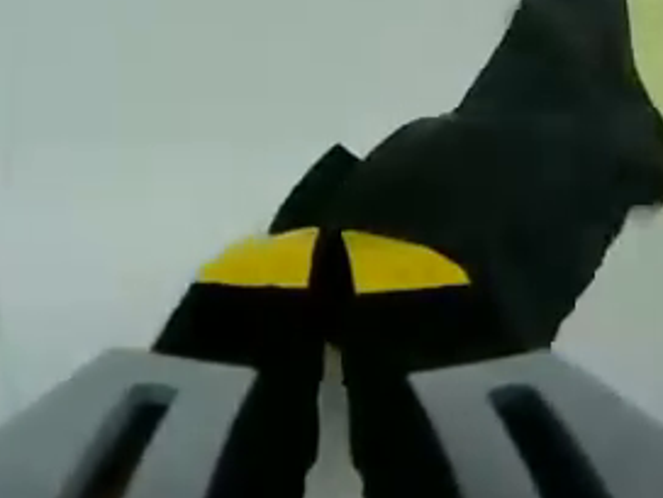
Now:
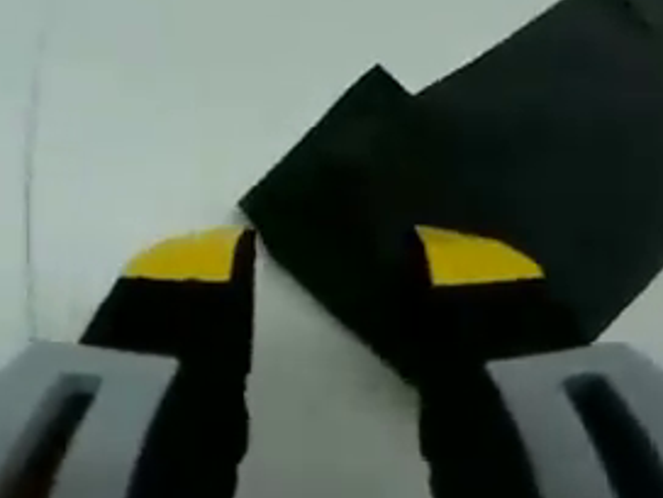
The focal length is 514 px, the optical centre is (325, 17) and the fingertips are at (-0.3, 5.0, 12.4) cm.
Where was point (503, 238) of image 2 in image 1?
[428, 242]
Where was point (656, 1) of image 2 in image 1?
[587, 13]
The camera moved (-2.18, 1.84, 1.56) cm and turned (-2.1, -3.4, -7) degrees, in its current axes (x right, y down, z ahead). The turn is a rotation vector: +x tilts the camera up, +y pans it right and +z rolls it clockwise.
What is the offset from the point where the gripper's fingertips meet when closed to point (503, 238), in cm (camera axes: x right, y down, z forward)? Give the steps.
In image 1: (428, 242)
Lens distortion: too large to triangulate
Estimated depth ~ 15.8 cm
Right of the camera ~ 6.1 cm
Down from the camera ~ 7.6 cm
Offset = (right, down, depth) - fingertips = (6.1, 7.6, 15.8) - (-0.3, 5.0, 12.4) = (6.4, 2.6, 3.4) cm
Would closing now pinch that exact spot? no
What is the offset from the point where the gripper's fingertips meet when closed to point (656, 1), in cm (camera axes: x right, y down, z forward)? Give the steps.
In image 1: (587, 13)
Lens distortion: too large to triangulate
Estimated depth ~ 27.6 cm
Right of the camera ~ 21.0 cm
Down from the camera ~ -1.0 cm
Offset = (right, down, depth) - fingertips = (21.0, -1.0, 27.6) - (-0.3, 5.0, 12.4) = (21.3, -6.0, 15.2) cm
Would closing now pinch that exact spot? no
